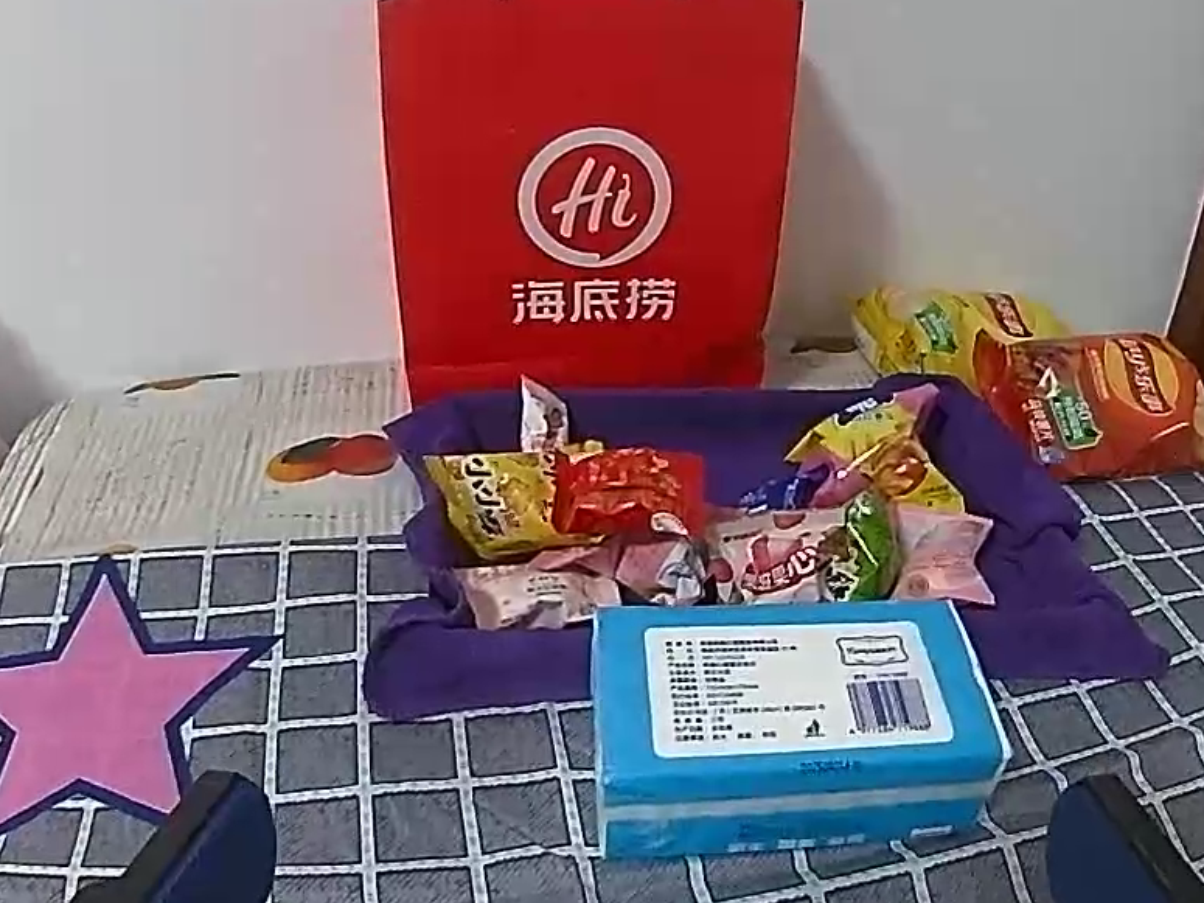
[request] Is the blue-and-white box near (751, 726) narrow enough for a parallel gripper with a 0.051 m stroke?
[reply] no
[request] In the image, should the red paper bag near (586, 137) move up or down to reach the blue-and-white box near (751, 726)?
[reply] down
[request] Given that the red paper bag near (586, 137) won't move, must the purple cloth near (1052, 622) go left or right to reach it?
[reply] left
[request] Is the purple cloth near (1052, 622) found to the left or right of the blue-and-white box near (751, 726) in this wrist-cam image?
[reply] right
